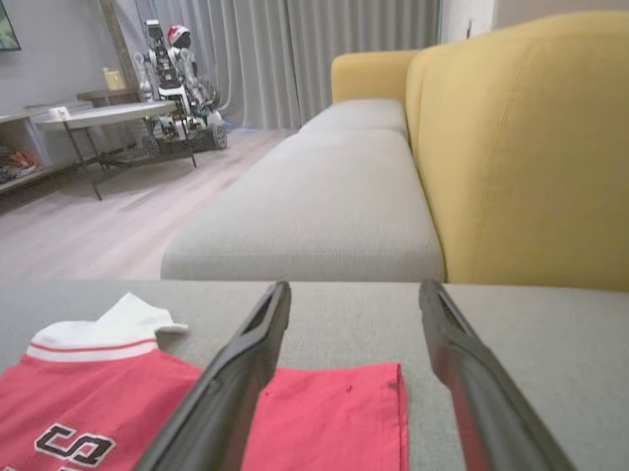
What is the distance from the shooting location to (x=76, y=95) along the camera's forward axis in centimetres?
289.9

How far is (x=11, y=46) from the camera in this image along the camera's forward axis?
2353mm

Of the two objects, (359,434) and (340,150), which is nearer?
(359,434)

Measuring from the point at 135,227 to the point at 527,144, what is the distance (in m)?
1.72

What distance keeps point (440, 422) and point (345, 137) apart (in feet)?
3.80

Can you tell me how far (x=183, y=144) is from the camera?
2.90m

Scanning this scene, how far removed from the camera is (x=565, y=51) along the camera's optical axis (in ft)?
1.18

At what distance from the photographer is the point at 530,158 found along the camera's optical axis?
1.317 feet

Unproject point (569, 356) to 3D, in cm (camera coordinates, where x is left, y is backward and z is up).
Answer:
(-24.5, -27.6, -11.6)

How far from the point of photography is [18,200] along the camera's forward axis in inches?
90.34

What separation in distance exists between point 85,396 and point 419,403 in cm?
29.1

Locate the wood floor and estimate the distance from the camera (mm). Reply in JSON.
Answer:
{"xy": [61, 248], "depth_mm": 1550}

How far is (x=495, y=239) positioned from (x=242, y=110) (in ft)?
12.56

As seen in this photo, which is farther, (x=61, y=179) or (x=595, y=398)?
(x=61, y=179)

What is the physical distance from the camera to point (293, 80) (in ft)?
11.77

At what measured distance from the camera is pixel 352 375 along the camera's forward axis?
27.6cm

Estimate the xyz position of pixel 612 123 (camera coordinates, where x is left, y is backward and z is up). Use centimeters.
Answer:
(-35.7, -35.5, 13.7)

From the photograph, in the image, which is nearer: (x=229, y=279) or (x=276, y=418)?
(x=276, y=418)
